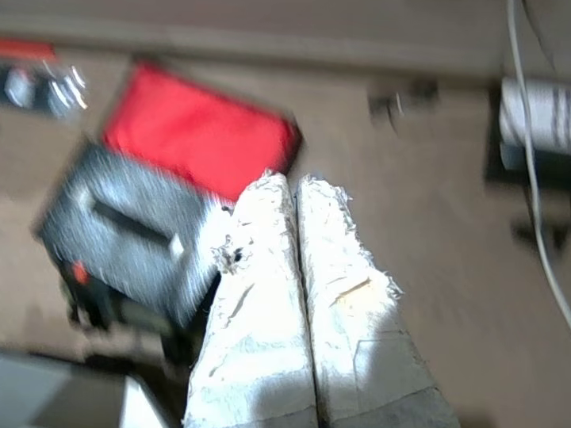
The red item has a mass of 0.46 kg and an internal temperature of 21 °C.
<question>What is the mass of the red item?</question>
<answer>0.46 kg</answer>
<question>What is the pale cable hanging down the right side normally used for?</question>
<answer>It is normally used to carry electrical power or signals.</answer>
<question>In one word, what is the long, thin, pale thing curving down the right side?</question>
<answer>Cable</answer>
<question>How much distance separates the camera from the case near (119, 237)? Answer in a sentence.</question>
<answer>Its depth is about 693 millimeters.</answer>
<question>From where this photo was taken, how far away is the point at (166, 111)? Tell me briefly.</question>
<answer>Around 839 millimeters.</answer>
<question>Find the depth of the point at (150, 281). Answer in a sentence.</question>
<answer>That's 678 millimeters.</answer>
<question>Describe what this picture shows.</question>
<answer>A gripper with two worn, white-wrapped fingers points over a brownish surface, with a blurry red item, a dark grey boxy object and a pale cable around it.</answer>
